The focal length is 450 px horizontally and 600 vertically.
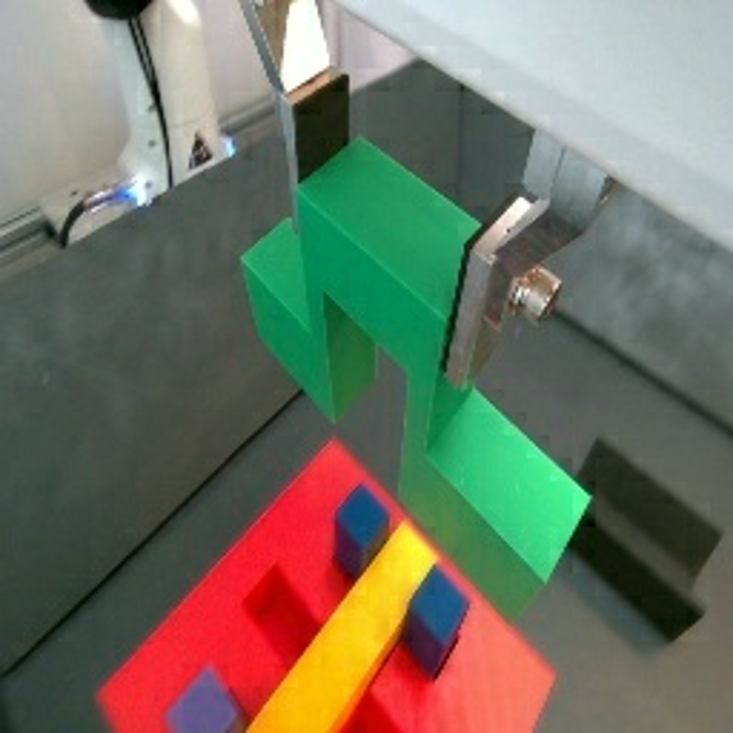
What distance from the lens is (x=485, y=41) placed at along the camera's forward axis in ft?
0.226

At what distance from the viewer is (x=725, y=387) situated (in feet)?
1.681

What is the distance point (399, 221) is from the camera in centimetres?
14.6

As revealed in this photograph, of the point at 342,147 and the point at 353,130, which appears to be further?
the point at 353,130

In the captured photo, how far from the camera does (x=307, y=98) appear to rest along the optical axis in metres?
0.141

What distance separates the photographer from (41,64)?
685mm

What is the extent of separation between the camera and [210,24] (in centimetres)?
86.3

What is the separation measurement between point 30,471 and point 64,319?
100mm

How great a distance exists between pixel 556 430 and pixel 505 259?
0.449 metres

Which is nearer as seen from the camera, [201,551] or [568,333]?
[201,551]

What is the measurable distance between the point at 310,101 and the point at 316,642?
260mm

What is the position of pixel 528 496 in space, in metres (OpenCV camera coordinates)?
(0.063, 0.035, 0.164)

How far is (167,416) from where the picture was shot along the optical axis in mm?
434

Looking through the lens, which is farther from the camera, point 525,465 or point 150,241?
point 150,241

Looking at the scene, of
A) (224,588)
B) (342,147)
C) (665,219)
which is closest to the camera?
(342,147)

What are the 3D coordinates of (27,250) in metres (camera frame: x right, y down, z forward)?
(-0.523, -0.142, 0.702)

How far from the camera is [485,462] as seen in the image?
17.1 cm

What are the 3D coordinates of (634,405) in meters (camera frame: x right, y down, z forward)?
(0.330, 0.032, 0.531)

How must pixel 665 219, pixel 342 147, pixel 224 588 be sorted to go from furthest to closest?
pixel 665 219 → pixel 224 588 → pixel 342 147

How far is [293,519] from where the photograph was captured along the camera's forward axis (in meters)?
0.380

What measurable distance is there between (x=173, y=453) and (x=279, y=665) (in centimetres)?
19.5

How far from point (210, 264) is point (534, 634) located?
0.406m

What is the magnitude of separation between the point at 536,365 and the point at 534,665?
303 mm
